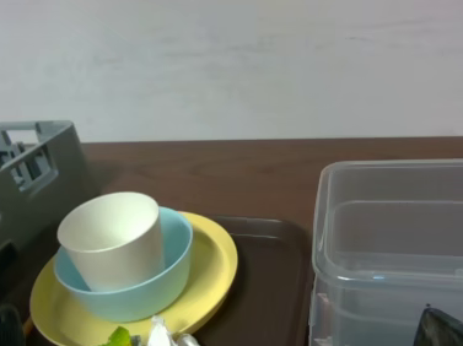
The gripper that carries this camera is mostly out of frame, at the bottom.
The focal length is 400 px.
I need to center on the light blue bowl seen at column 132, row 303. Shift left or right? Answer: left
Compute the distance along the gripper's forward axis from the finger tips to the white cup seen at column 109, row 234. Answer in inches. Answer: 8.1 inches
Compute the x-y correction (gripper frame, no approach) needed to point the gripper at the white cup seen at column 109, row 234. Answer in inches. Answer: left 3.3 inches and down 3.5 inches
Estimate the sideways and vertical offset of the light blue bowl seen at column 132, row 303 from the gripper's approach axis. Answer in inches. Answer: left 2.5 inches and down 5.1 inches
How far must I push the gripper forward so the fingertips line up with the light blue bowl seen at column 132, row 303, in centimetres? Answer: 17.0 centimetres
